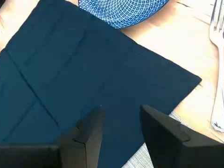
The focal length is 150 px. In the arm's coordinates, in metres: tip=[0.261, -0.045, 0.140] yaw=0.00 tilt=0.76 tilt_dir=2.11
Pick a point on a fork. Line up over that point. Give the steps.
Fork: pixel (221, 70)
Spot straight below the gripper: (154, 119)
Gap right in the picture ≈ 0.098 m
Gap up in the picture ≈ 0.066 m
Picture right, in the arm's axes = (cos(yaw), sin(yaw)) = (cos(0.00), sin(0.00)) = (1.000, 0.000)
Picture up, in the arm's axes = (-sin(yaw), cos(yaw)) = (0.000, 1.000)
Move = gap right · picture right + gap up · picture up = 0.098 · (1.000, 0.000) + 0.066 · (0.000, 1.000) = (0.098, 0.066) m
Target = tip + move = (0.261, -0.045) + (0.098, 0.066) = (0.359, 0.021) m
Distance to move = √(0.098² + 0.066²) = 0.118 m
Already lined up (within 0.02 m)? 0.118 ≥ 0.02, so no
